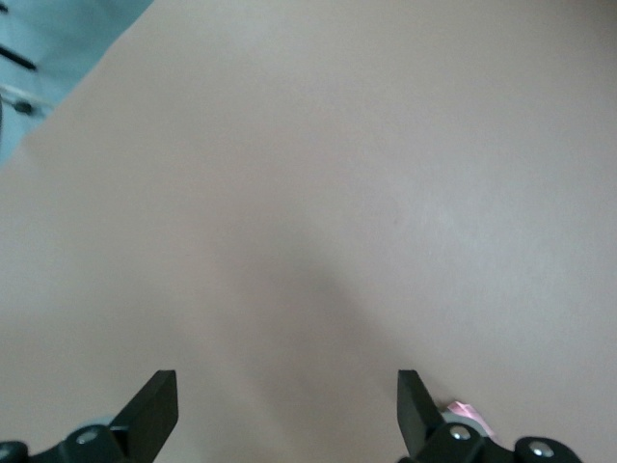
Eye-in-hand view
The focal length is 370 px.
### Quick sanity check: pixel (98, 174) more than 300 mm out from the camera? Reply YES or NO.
YES

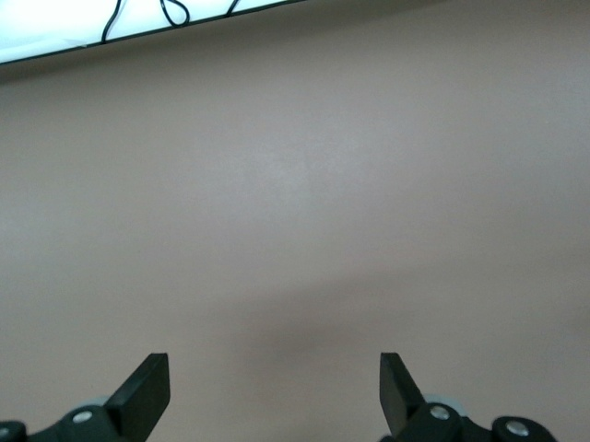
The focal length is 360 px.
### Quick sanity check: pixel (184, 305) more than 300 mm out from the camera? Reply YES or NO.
YES

